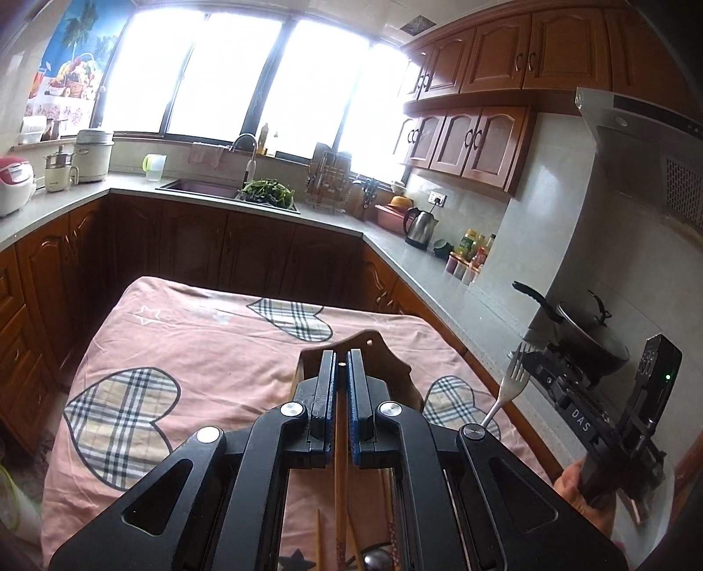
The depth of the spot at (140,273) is 120.7cm.
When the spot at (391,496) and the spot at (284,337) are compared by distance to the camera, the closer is the spot at (391,496).
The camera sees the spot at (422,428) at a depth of 6.9cm.
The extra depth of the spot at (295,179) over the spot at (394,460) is 165.4cm.
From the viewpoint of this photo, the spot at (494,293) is 95.6cm away.
